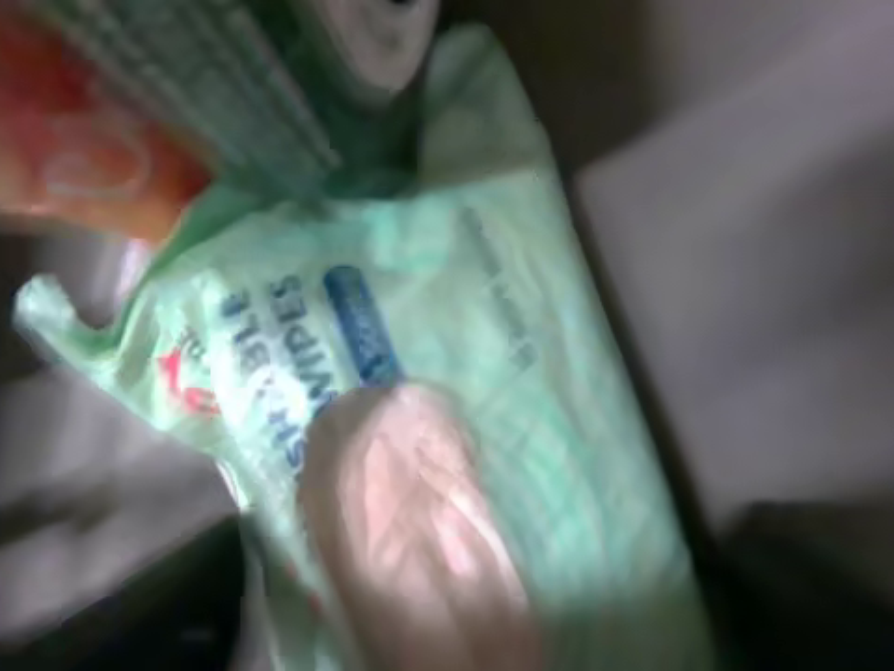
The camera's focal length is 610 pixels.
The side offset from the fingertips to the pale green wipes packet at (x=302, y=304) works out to 21 mm to the left.
